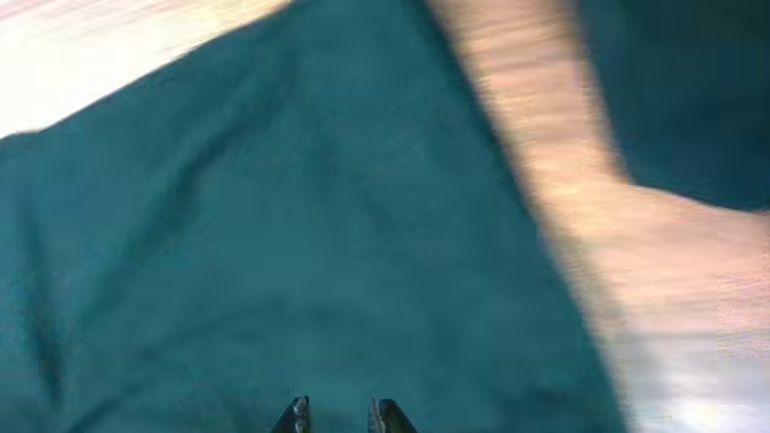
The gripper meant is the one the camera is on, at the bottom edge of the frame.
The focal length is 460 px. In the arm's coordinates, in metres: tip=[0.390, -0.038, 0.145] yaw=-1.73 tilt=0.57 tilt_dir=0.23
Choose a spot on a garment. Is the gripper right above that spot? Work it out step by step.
Garment: at (249, 242)
Going straight down, the gripper lands at: (421, 343)
Offset right in the picture ≈ -0.102 m
Offset up in the picture ≈ 0.056 m
Picture right, in the arm's axes = (cos(yaw), sin(yaw)) = (cos(-1.73), sin(-1.73)) = (-0.159, -0.987)
Picture up, in the arm's axes = (-sin(yaw), cos(yaw)) = (0.987, -0.159)
Move = offset right × picture right + offset up × picture up = -0.102 × (-0.159, -0.987) + 0.056 × (0.987, -0.159) = (0.071, 0.092) m
Goal = tip + move = (0.390, -0.038) + (0.071, 0.092) = (0.461, 0.054) m
Distance to move = √(0.071² + 0.092²) = 0.116 m
Lined up (within 0.02 m)? 0.116 ≥ 0.02, so no
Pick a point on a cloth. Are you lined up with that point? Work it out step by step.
Cloth: at (699, 58)
Going straight down, the gripper lands at: (421, 343)
Offset right in the picture ≈ 0.127 m
Offset up in the picture ≈ 0.130 m
Picture right, in the arm's axes = (cos(yaw), sin(yaw)) = (cos(-1.73), sin(-1.73)) = (-0.159, -0.987)
Picture up, in the arm's axes = (-sin(yaw), cos(yaw)) = (0.987, -0.159)
Move = offset right × picture right + offset up × picture up = 0.127 × (-0.159, -0.987) + 0.130 × (0.987, -0.159) = (0.108, -0.146) m
Goal = tip + move = (0.390, -0.038) + (0.108, -0.146) = (0.498, -0.184) m
Distance to move = √(0.108² + (-0.146)²) = 0.182 m
Lined up (within 0.02 m)? 0.182 ≥ 0.02, so no
